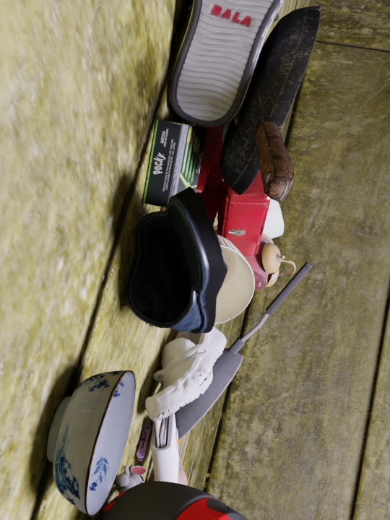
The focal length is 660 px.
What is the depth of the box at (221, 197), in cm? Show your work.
Edge pixels: (206, 135), (259, 246)
Actual size ≈ 16.0 cm
Size in the image = sqrt((259 - 206)^2 + (246 - 135)^2) = 123 px
Depth = focal length * actual size / size in the image = 660 * 16.0 / 123 = 85.9 cm
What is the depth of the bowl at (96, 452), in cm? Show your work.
Edge pixels: (126, 370), (87, 515)
Actual size ≈ 11.8 cm
Size in the image = sqrt((126 - 87)^2 + (515 - 370)^2) = 150 px
Depth = focal length * actual size / size in the image = 660 * 11.8 / 150 = 51.9 cm
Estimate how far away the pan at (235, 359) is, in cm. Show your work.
Edge pixels: (308, 262), (178, 431)
Actual size ≈ 33.9 cm
Size in the image = sqrt((308 - 178)^2 + (431 - 262)^2) = 213 px
Depth = focal length * actual size / size in the image = 660 * 33.9 / 213 = 105.0 cm
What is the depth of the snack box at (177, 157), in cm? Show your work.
Edge pixels: (174, 121), (162, 207)
Actual size ≈ 9.1 cm
Size in the image = sqrt((174 - 162)^2 + (207 - 121)^2) = 87 px
Depth = focal length * actual size / size in the image = 660 * 9.1 / 87 = 69.0 cm
